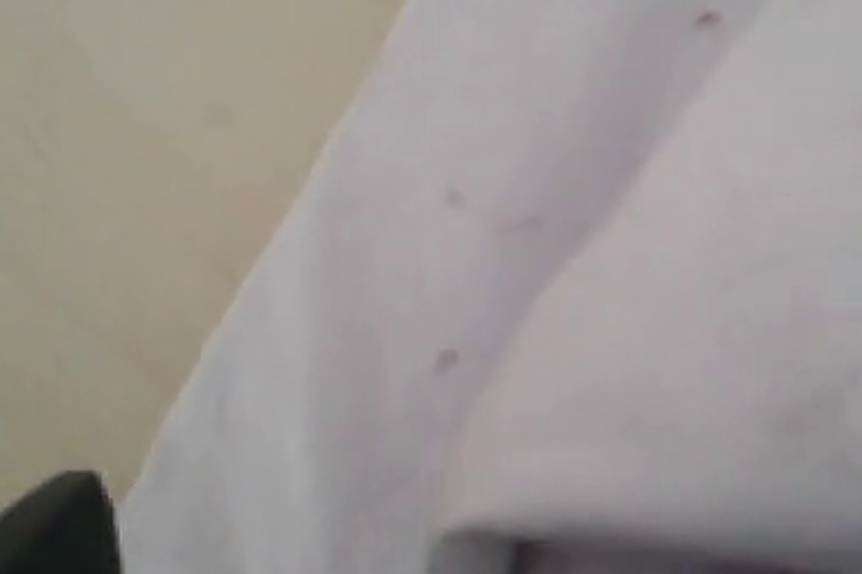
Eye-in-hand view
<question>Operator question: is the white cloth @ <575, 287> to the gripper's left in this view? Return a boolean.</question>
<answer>false</answer>
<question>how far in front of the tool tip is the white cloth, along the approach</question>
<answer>Ignoring sideways offset, the white cloth is ahead of the fingertips along the approach axis by 2.6 in.</answer>
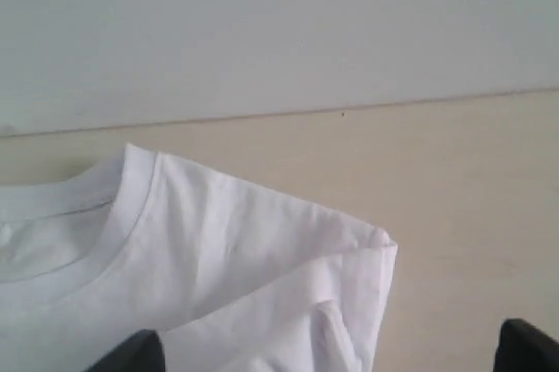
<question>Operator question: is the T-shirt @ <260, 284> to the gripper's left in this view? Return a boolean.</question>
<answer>true</answer>
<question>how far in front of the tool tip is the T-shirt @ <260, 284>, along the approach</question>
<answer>Ignoring sideways offset, the T-shirt @ <260, 284> is ahead of the fingertips along the approach axis by 5.8 in.</answer>
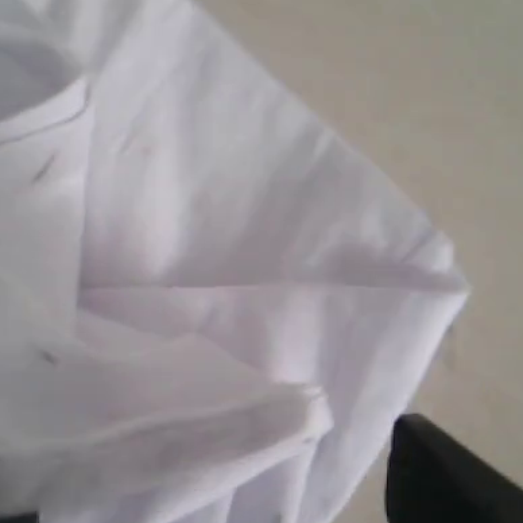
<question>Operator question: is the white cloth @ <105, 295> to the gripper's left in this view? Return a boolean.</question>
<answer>true</answer>
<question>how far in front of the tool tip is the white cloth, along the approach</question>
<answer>Ignoring sideways offset, the white cloth is ahead of the fingertips along the approach axis by 2.5 in.</answer>
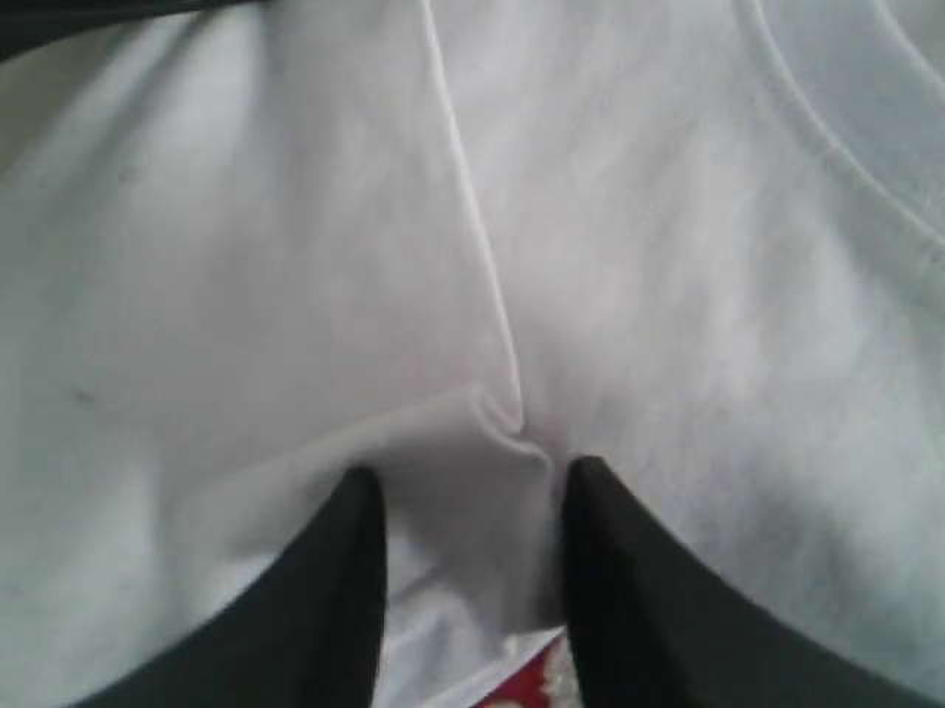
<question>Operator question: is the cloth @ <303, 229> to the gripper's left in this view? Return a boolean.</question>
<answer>true</answer>
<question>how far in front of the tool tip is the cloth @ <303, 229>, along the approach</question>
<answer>Ignoring sideways offset, the cloth @ <303, 229> is ahead of the fingertips along the approach axis by 1.7 in.</answer>
